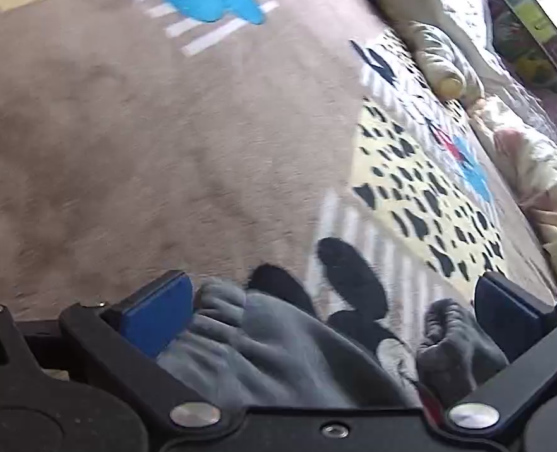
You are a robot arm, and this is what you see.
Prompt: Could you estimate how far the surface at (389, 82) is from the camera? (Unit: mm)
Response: The depth is 790 millimeters.

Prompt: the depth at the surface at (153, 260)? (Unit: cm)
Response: It's 24.2 centimeters away.

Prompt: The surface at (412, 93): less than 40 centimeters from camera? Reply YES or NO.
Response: NO

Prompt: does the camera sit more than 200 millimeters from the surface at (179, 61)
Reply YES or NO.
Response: YES

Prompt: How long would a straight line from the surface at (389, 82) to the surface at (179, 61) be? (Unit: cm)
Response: Approximately 52.2 centimeters.

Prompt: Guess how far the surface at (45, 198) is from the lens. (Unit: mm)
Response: That's 213 millimeters.

